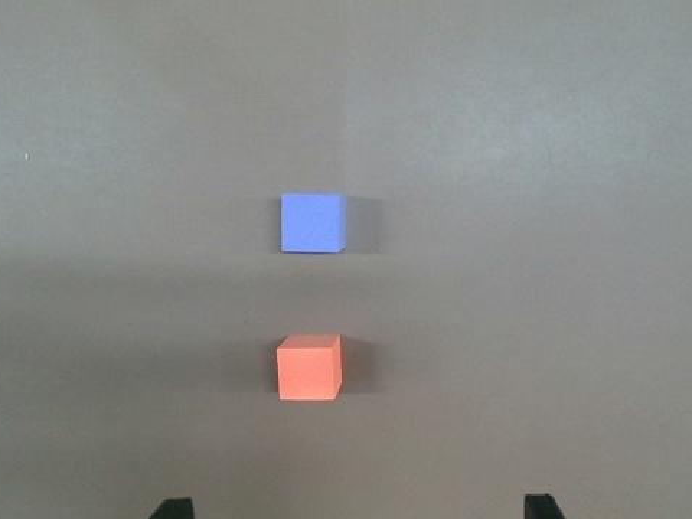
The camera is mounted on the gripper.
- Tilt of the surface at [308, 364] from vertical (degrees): 89
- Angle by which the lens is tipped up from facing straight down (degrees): 11
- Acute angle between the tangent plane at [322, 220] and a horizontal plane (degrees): 1
